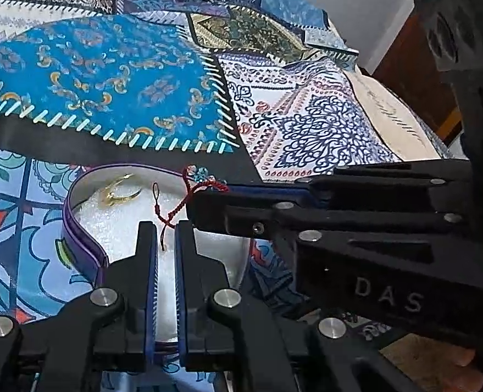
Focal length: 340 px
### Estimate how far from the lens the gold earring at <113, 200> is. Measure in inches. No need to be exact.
~7 inches.

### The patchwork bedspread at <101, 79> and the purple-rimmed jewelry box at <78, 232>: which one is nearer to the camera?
The purple-rimmed jewelry box.

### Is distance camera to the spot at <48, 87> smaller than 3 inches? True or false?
False.

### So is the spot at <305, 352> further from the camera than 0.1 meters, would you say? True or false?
False.

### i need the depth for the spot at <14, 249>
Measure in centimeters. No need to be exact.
~15 centimeters.

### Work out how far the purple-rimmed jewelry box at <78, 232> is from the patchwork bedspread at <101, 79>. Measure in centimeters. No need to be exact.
~16 centimeters.

